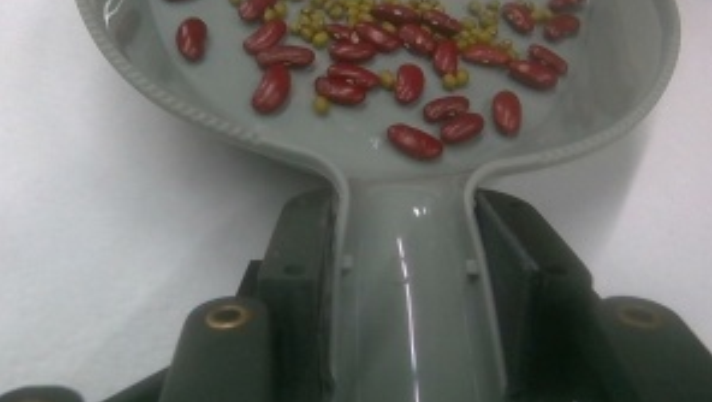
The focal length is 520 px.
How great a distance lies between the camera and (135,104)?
0.163m

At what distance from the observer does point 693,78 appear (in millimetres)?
198

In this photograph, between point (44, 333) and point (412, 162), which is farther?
point (412, 162)

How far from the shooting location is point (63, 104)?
160mm

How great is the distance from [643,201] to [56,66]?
19.1 centimetres

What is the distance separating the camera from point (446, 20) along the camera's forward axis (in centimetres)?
18.9

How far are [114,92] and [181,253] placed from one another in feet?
0.209

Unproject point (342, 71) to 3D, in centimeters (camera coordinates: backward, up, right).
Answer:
(-17.1, 4.3, -0.4)

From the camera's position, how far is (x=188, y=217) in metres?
0.142

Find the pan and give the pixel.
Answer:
[133, 44]

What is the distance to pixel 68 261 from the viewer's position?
13.3 centimetres

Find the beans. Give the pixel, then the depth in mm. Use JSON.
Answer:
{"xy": [390, 44], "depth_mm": 182}

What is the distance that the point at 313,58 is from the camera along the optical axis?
6.88 inches

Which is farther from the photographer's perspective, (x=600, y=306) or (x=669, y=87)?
(x=669, y=87)

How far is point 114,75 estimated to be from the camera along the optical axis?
0.553 feet

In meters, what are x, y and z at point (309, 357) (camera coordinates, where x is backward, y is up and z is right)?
(-0.074, -0.022, -0.007)

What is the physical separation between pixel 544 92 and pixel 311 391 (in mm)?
143

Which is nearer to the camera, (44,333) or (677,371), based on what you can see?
(677,371)

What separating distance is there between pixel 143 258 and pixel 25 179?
44mm
